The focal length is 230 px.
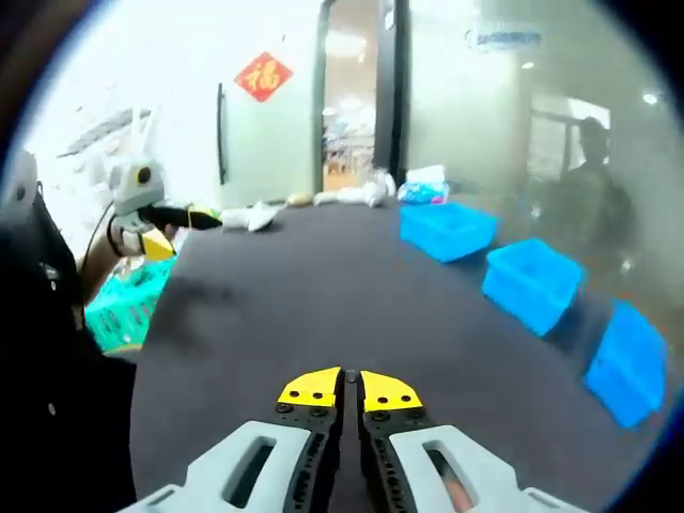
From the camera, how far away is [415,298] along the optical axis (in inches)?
9.92

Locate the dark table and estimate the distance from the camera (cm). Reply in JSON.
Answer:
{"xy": [321, 310], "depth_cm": 23.2}

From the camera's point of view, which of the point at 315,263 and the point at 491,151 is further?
the point at 491,151

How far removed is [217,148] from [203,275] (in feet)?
4.739

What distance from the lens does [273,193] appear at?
1572 millimetres

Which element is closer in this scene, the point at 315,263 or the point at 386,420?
the point at 386,420

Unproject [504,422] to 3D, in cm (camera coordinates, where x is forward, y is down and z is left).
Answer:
(11.0, 12.2, -11.6)

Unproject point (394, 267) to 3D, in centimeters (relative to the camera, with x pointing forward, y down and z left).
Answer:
(31.1, 0.6, -5.9)

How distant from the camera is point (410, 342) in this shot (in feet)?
0.639

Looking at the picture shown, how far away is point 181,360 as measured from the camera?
15.3cm

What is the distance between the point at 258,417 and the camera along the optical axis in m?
0.124

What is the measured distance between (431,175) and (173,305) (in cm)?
64.3

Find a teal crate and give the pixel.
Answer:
(123, 305)

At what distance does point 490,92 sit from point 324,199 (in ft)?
1.788

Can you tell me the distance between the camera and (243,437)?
0.046m

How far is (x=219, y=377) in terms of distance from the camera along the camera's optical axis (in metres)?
0.147

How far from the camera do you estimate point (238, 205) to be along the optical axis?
1.522m

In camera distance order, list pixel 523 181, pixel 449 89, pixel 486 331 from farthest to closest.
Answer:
pixel 449 89 > pixel 523 181 > pixel 486 331

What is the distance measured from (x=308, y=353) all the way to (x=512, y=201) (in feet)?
1.785
